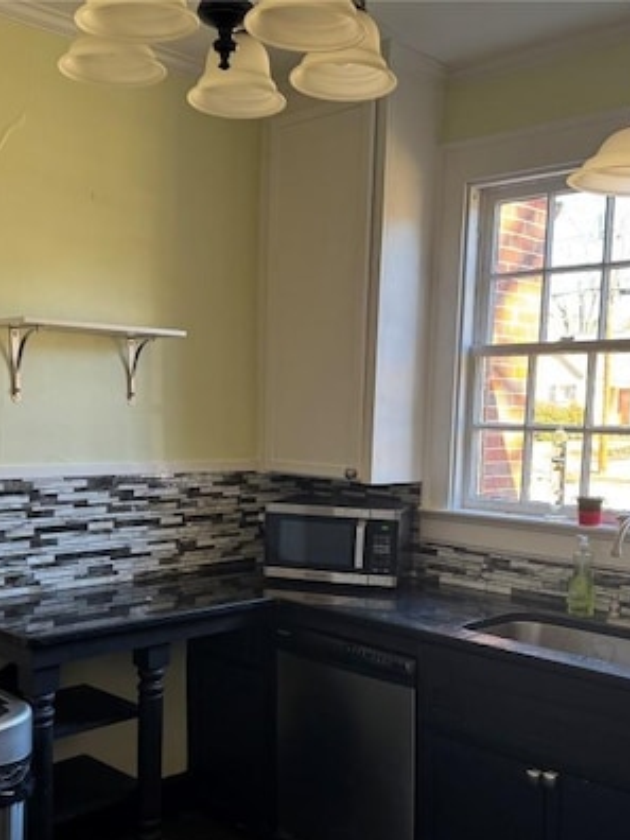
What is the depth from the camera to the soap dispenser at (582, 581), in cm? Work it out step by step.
Edges: (583, 533), (580, 617)
Real size across the view: about 25.8 cm
Size in pixels = sqrt((583 - 580)^2 + (617 - 533)^2) = 84 px
Focal length: about 960 px
Depth = focal length * real size / size in pixels = 960 * 25.8 / 84 = 294.9 cm
